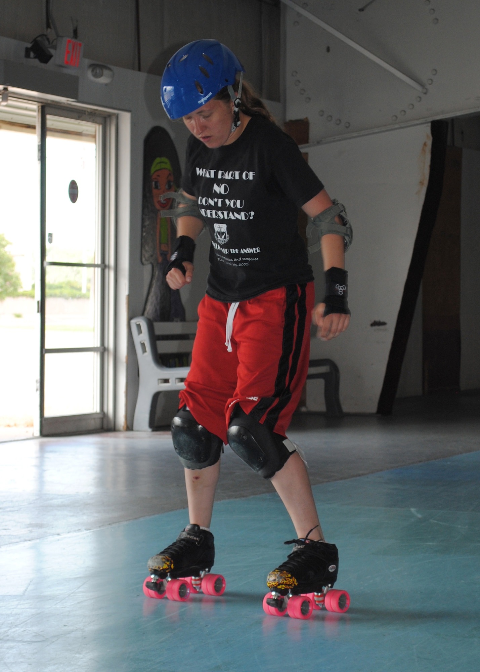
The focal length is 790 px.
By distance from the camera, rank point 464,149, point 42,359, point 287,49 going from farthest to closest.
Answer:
point 464,149 > point 287,49 > point 42,359

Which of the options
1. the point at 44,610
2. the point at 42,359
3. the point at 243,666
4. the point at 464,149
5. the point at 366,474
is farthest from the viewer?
the point at 464,149

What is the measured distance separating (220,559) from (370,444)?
10.0 ft

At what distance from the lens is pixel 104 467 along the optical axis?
466 cm

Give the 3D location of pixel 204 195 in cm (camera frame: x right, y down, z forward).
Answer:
(-11, -41, 232)

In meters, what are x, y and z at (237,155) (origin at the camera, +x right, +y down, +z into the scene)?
(-0.01, -0.51, 2.24)

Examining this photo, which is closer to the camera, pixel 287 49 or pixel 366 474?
pixel 366 474

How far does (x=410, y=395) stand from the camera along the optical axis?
920cm

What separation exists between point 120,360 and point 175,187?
5.13 feet

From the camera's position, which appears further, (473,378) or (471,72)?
(473,378)

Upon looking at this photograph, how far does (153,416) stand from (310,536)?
14.4 ft

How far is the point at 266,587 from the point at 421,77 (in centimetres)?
554

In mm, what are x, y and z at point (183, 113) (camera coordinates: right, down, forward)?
(-152, -600, 2123)

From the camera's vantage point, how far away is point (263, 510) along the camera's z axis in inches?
134

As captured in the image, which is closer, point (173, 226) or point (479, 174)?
point (173, 226)

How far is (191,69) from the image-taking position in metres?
2.11

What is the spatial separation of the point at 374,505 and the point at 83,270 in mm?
3763

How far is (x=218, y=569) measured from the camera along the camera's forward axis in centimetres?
253

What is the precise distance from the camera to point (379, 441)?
568 centimetres

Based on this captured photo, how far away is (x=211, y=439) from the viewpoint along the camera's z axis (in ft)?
7.48

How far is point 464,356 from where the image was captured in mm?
9852

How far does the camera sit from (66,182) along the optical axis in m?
6.31

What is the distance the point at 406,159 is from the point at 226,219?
16.7 feet
